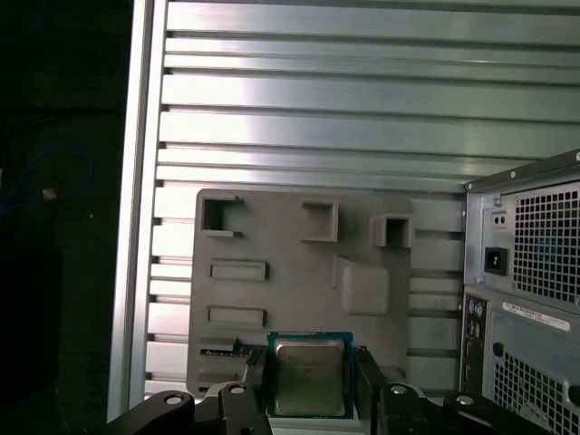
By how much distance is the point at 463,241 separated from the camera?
1.189 ft

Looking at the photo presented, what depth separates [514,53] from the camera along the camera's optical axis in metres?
0.369

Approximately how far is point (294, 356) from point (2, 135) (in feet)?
4.598

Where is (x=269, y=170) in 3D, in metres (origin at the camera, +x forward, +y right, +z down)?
(0.372, -0.022, -0.053)

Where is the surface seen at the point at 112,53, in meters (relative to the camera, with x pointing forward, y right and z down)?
(1.259, -0.630, -0.599)

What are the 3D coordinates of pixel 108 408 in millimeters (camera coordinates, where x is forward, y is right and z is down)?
(365, -188, 192)

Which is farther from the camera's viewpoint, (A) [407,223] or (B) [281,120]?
(B) [281,120]

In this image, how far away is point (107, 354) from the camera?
1.212m

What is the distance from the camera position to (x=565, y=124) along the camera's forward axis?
0.365 metres

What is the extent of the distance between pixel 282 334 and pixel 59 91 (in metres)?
1.466

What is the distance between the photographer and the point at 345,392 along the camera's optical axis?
15.1cm

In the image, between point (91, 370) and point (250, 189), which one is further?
point (91, 370)

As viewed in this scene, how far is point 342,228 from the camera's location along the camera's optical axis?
36.0 centimetres

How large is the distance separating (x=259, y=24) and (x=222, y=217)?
207 millimetres

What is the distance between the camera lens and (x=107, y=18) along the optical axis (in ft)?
4.150

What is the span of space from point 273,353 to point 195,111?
0.980ft

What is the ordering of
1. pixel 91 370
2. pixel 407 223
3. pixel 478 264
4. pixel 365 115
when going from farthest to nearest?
pixel 91 370
pixel 365 115
pixel 478 264
pixel 407 223

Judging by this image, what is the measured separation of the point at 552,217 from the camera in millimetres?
252

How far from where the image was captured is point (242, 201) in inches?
14.14

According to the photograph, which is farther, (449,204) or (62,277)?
(62,277)

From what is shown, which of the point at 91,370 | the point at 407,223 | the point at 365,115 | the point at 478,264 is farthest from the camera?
the point at 91,370

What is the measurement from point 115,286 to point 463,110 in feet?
1.326

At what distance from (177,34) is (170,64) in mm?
35
